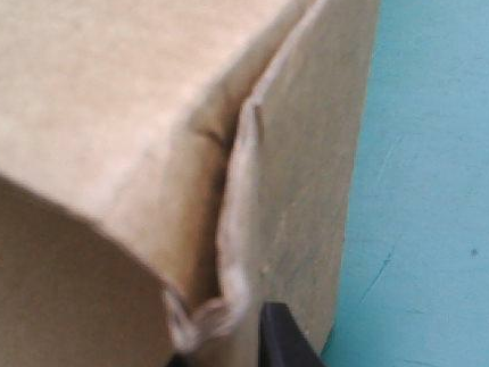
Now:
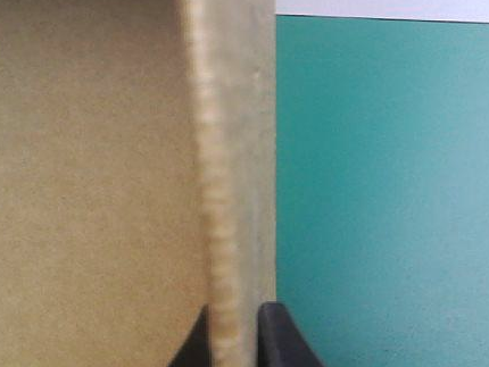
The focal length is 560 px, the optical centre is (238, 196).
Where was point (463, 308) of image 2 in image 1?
[451, 23]
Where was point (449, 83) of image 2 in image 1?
out of view
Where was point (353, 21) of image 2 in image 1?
out of view
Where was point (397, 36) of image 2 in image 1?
out of view
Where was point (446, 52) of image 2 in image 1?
out of view
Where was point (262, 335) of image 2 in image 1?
on the gripper
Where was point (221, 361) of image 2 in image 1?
moved
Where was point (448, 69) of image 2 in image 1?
out of view
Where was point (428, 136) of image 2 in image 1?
out of view
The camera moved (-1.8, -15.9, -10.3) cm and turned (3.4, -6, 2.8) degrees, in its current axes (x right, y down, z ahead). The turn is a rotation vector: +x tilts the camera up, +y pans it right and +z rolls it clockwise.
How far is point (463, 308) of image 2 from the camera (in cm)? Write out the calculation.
Match in image 1: (451, 23)
Lens distortion: small
With the camera's turn undone = (451, 23) rotated by (-3.4, 6, -2.8) degrees = (508, 40)
Parallax in y = 40 - 308 = -268 px
Pixels from centre = 40 - 196 = -156 px
Depth = (focal length · move down - pixels from centre · move ahead) / parallax = (560 · (-15.9) - (-156) · (-10.3)) / (-268) = (-8904 - 1606.8) / (-268) = -10510.8 / (-268) = 39.2 cm
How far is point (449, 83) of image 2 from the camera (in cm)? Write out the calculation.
Match in image 1: out of view, so can't triangulate
Estimated depth ≈ 49.2 cm
